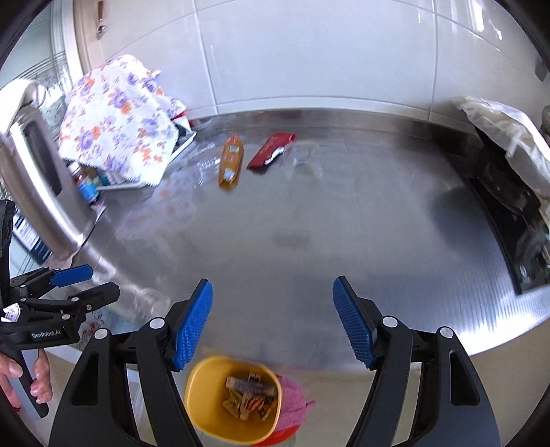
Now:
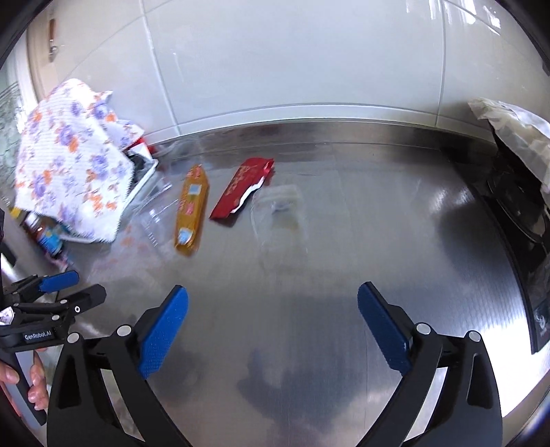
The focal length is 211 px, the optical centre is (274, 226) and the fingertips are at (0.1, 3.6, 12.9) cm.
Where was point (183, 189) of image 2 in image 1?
[225, 148]
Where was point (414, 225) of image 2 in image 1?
[411, 201]
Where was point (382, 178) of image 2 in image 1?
[383, 161]
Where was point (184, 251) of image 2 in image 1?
[226, 187]
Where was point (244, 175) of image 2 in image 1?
[273, 142]
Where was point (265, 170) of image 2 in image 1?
[290, 140]
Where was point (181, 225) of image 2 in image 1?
[226, 166]
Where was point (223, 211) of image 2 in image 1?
[258, 161]
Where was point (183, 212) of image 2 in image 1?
[226, 160]
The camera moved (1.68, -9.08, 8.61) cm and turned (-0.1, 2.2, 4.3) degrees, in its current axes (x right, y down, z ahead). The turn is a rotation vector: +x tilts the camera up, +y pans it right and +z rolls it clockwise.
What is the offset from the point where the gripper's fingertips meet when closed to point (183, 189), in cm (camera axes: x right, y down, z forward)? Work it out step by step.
Same point in image 1: (225, 148)
Lens distortion: too large to triangulate
Estimated depth ≈ 31.7 cm
Right of the camera ≈ -14.7 cm
Down from the camera ≈ -5.9 cm
Offset = (right, down, depth) - fingertips = (-14.7, -5.9, 31.7) - (0.1, 3.6, 12.9) = (-14.8, -9.5, 18.8) cm
Is that point where the fingertips would close? no
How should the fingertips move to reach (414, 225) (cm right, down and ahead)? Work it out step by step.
Same point in image 1: (411, 201)
Lens distortion: too large to triangulate
Estimated depth ≈ 23.0 cm
Right of the camera ≈ 18.2 cm
Down from the camera ≈ 0.0 cm
Offset = (right, down, depth) - fingertips = (18.2, 0.0, 23.0) - (0.1, 3.6, 12.9) = (18.1, -3.6, 10.1) cm
Is that point where the fingertips would close? no
